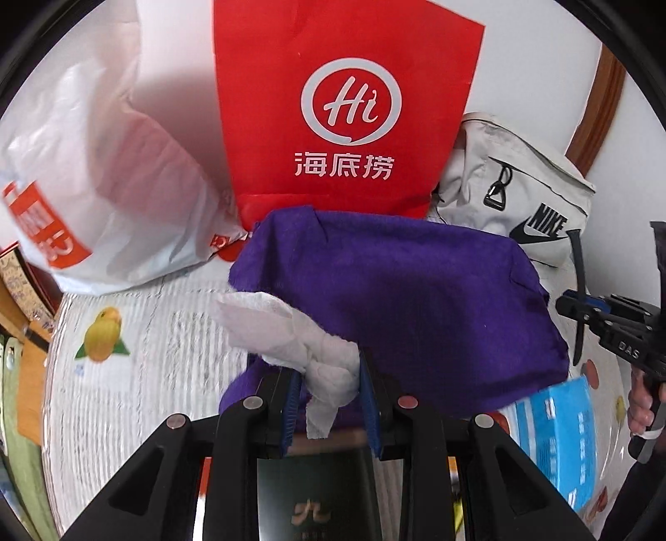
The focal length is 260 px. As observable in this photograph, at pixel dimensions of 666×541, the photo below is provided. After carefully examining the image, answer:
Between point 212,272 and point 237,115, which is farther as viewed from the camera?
point 212,272

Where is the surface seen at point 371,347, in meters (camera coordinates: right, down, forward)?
(0.038, 0.051, 0.219)

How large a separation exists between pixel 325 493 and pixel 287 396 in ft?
0.26

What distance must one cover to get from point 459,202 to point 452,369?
0.22m

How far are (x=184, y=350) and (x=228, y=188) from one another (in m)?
0.18

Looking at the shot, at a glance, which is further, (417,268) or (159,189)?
(417,268)

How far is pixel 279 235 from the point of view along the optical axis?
0.25 metres

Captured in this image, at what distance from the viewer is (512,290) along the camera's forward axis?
0.28 m

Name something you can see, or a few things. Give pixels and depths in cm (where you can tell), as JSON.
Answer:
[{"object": "purple cloth", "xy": [416, 308], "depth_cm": 24.9}, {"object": "crumpled white tissue", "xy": [291, 337], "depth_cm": 10.8}, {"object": "white plastic bag", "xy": [104, 200]}, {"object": "red paper bag", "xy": [346, 104], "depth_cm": 17.2}]

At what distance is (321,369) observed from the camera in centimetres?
10.7

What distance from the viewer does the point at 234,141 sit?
7.62 inches

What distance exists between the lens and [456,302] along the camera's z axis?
258 millimetres

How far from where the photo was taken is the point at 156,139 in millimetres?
149

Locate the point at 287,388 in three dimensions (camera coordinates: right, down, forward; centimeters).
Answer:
(-1.5, 3.5, 8.5)

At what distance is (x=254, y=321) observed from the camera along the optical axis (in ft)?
0.35

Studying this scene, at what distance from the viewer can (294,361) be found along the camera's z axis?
10.6 centimetres

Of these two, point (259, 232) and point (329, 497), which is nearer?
point (329, 497)

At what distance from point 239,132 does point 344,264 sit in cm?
16.9
